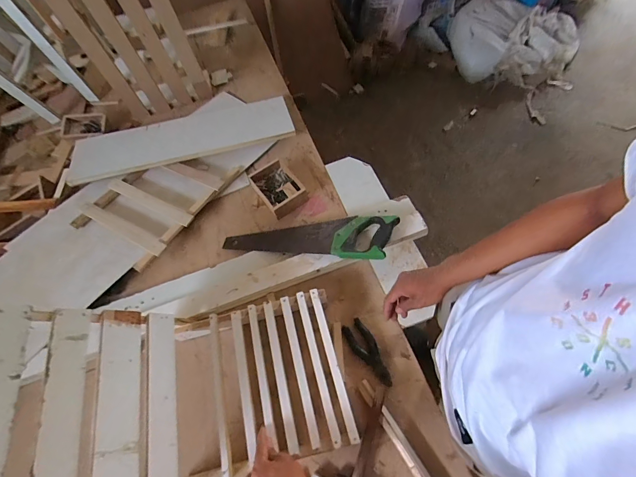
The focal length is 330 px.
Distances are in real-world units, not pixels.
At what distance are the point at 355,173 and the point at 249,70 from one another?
1.964 ft

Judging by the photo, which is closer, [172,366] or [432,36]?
[172,366]

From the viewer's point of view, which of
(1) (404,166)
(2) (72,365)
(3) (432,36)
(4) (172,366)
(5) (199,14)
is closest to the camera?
(2) (72,365)

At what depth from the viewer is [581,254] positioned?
0.307 metres

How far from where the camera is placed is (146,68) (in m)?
1.019

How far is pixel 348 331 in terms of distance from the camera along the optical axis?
697mm

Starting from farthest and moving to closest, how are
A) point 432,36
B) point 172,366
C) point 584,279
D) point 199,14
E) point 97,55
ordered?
point 432,36 → point 199,14 → point 97,55 → point 172,366 → point 584,279

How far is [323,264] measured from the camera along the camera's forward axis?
2.490ft

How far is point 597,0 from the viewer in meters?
1.976

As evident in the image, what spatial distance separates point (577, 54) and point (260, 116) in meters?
1.904

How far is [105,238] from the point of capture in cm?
83.5

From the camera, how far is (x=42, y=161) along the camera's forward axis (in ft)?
3.548

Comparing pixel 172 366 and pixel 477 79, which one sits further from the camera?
pixel 477 79

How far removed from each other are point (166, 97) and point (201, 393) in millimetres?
944

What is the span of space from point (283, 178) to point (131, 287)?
0.475 meters

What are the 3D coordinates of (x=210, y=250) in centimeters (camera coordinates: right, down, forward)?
(-28.1, 3.2, 85.4)

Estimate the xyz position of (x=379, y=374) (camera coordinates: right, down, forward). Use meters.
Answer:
(0.123, 0.273, 0.656)

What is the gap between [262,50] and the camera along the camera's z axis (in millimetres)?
1201

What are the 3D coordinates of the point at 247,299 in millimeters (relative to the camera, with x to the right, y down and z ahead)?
(-163, 140, 749)

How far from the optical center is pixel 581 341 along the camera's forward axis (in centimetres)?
27.2

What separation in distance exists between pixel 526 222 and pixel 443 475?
45.9 centimetres

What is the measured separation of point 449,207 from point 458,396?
1388mm

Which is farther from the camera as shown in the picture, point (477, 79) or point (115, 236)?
point (477, 79)
